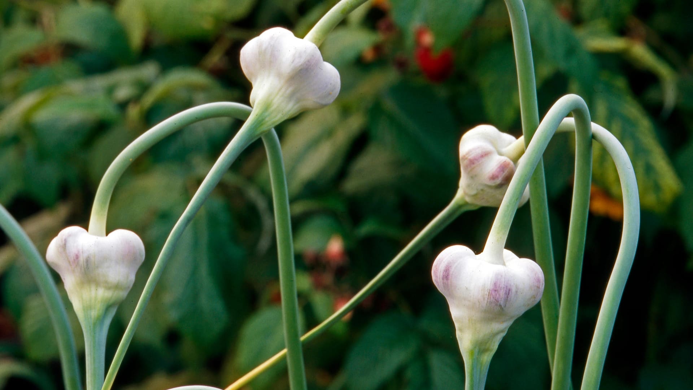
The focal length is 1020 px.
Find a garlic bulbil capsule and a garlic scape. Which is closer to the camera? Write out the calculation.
Garlic bulbil capsule: pixel (485, 295), depth: about 31.5 cm
Garlic scape: pixel (287, 75), depth: about 35.5 cm
Depths: 31.5 < 35.5
Closer to the camera: garlic bulbil capsule
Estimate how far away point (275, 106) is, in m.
0.35
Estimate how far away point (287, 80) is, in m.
0.36
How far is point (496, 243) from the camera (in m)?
0.32
